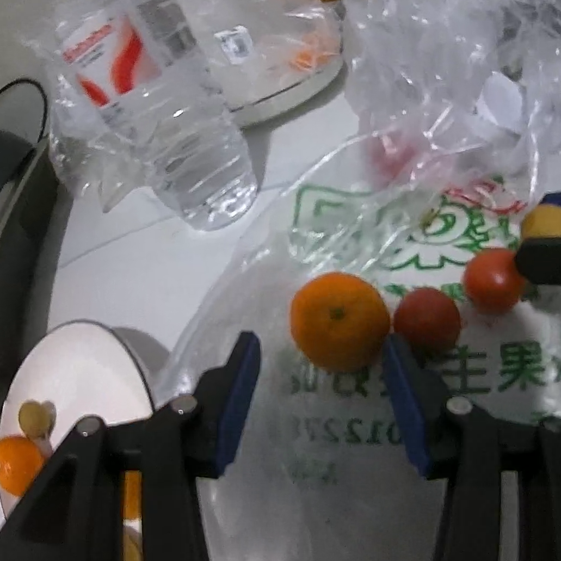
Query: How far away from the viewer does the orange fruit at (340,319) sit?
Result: around 0.12 metres
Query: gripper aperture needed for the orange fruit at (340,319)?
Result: around 0.04 metres
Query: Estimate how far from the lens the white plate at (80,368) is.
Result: around 0.16 metres
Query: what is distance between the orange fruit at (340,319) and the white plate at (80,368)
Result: around 0.17 metres
